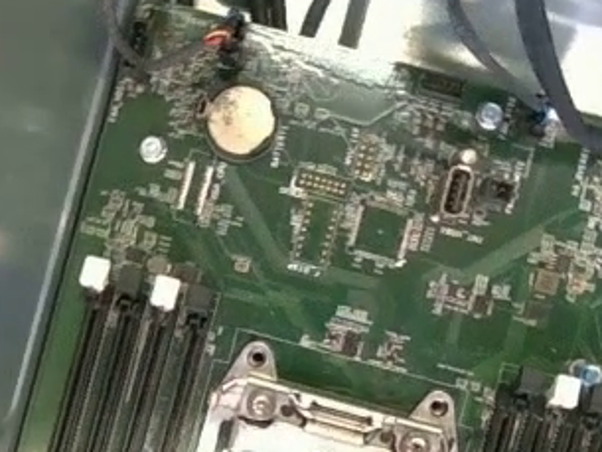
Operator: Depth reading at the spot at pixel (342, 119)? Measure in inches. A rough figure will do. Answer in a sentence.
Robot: The camera is 9 inches from the spot at pixel (342, 119).
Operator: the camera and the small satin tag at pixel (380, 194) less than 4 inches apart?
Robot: I don't see a small satin tag.
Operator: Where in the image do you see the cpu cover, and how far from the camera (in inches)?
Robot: (324, 417), 9 inches
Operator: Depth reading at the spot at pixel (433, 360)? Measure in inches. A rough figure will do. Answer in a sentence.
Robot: It's about 9 inches away.
